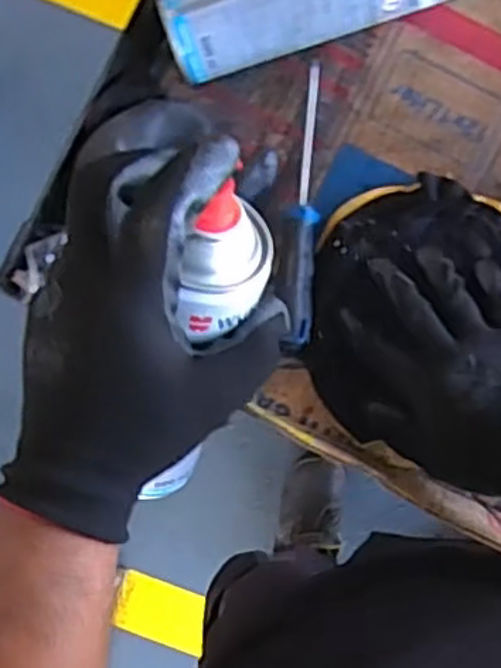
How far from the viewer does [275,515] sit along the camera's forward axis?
1.41 meters

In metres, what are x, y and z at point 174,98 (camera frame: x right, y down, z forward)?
(-0.051, -0.160, 0.611)

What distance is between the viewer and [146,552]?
4.615 feet

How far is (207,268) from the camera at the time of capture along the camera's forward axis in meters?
0.36

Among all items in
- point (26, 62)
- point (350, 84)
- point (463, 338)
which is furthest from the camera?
point (26, 62)

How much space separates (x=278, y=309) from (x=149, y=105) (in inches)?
9.96

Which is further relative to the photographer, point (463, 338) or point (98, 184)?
point (463, 338)

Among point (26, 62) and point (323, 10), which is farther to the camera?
point (26, 62)

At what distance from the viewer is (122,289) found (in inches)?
13.21

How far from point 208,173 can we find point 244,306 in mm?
64

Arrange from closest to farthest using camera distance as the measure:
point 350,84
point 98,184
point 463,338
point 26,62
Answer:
point 98,184 → point 463,338 → point 350,84 → point 26,62

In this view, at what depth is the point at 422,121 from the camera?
23.24 inches

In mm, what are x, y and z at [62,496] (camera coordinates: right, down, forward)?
(-80, 70, 342)

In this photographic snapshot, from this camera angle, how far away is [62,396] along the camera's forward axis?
0.35 m

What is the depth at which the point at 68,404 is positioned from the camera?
0.35m

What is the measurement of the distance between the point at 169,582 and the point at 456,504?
0.98 metres

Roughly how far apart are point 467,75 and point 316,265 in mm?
169

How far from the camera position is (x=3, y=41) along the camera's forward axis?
5.293ft

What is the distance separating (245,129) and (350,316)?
0.15m

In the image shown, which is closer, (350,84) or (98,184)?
(98,184)

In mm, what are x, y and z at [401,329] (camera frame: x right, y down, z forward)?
(100, -2, 529)

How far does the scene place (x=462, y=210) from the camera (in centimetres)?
56.4

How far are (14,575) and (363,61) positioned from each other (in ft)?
1.42
